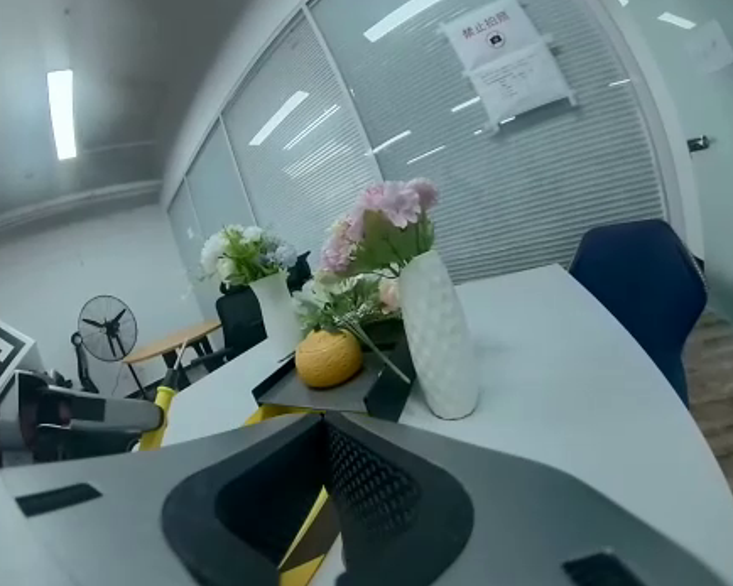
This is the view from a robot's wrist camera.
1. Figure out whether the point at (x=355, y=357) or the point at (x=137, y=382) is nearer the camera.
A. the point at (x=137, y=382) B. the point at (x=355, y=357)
B
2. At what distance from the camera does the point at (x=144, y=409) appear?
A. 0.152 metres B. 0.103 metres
A
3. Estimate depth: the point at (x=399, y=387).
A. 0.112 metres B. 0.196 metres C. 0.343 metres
C
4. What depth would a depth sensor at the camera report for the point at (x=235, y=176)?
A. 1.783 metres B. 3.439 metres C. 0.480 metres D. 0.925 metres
A
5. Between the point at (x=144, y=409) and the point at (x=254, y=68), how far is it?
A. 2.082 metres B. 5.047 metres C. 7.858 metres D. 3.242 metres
A
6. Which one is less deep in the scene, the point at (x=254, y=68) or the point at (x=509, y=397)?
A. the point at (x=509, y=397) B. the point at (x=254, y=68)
A
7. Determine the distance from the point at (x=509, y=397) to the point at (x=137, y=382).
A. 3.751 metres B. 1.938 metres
A
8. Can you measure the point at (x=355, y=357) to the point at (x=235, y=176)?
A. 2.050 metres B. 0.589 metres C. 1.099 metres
A
